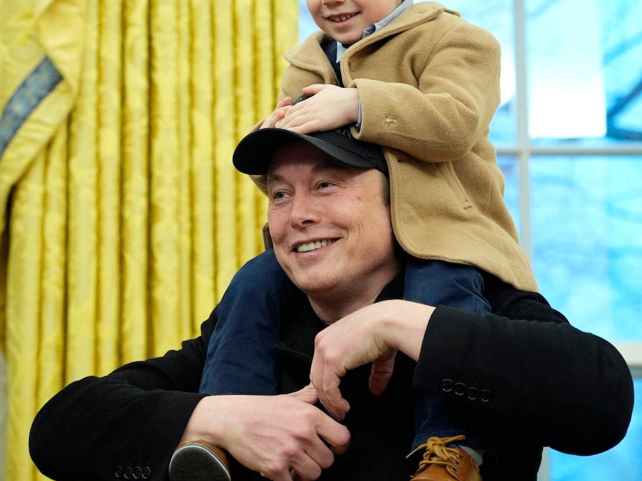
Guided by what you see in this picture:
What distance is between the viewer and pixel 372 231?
1.47 meters

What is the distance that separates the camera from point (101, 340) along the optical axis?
8.61 feet

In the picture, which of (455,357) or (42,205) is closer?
(455,357)

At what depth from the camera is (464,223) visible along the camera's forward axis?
1.53 metres

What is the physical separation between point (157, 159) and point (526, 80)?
1311mm

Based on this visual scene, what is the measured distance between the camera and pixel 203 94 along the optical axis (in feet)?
9.11

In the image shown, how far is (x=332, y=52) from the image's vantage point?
5.71 ft

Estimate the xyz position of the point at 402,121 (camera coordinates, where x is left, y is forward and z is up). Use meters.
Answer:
(-0.12, 1.42, 0.17)

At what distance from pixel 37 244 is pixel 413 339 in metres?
1.62

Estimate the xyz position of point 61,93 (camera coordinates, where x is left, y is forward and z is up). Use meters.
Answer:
(0.72, 2.67, 0.41)

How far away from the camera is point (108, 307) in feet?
8.64

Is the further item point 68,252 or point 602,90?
point 602,90

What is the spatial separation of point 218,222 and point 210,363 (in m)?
1.22

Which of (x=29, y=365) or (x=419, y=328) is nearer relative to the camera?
(x=419, y=328)

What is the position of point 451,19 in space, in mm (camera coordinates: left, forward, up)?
(-215, 1620, 366)

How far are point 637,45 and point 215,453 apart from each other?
2.56 m

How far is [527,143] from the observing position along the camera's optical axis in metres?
3.24

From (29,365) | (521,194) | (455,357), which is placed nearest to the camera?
(455,357)

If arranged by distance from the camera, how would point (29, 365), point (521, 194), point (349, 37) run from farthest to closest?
point (521, 194) → point (29, 365) → point (349, 37)

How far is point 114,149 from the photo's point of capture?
2.70 m

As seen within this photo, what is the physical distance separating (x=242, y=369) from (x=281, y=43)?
1529 millimetres

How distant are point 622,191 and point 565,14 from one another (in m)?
0.64

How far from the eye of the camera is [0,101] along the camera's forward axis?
2680 mm
